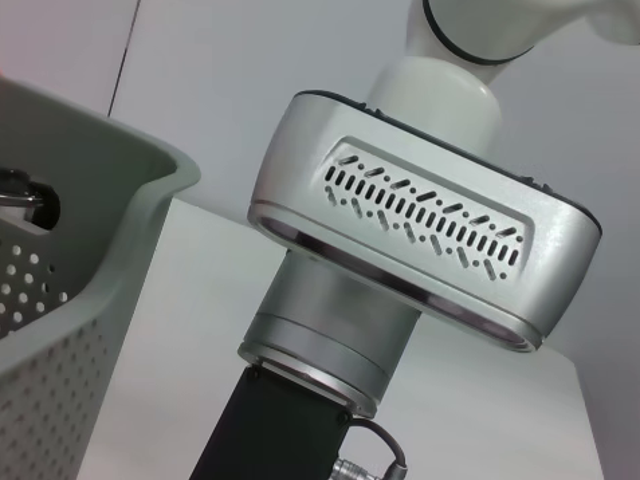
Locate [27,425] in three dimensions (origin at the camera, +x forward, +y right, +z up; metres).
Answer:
(0.267, -0.095, -0.060)

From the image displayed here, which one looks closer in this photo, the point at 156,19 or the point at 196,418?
the point at 196,418

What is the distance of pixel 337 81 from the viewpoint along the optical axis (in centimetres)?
82.7

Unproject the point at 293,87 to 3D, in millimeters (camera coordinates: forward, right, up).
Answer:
(835, -27, 156)

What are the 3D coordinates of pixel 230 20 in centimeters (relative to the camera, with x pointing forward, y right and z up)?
(82.0, -9.0, 22.0)

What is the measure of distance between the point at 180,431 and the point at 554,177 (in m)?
0.487

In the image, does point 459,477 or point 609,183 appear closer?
point 459,477

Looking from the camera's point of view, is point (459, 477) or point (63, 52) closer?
point (459, 477)

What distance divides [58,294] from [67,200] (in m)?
0.044

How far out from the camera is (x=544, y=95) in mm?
796

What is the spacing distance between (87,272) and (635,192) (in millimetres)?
609

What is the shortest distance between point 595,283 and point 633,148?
14.3 centimetres

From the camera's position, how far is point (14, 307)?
38.3 centimetres

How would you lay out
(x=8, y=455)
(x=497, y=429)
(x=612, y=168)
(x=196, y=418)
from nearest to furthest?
1. (x=8, y=455)
2. (x=196, y=418)
3. (x=497, y=429)
4. (x=612, y=168)

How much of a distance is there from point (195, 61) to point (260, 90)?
7.3 cm

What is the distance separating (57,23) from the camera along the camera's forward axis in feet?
2.743

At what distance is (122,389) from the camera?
51.5 centimetres

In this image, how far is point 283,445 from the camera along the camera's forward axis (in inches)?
11.93

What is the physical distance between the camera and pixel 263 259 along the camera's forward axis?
2.673 feet

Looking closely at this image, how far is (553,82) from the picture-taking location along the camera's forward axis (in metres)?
0.791

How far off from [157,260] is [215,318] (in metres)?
0.102

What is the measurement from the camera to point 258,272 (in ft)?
2.554

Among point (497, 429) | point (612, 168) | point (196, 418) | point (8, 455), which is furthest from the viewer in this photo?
point (612, 168)
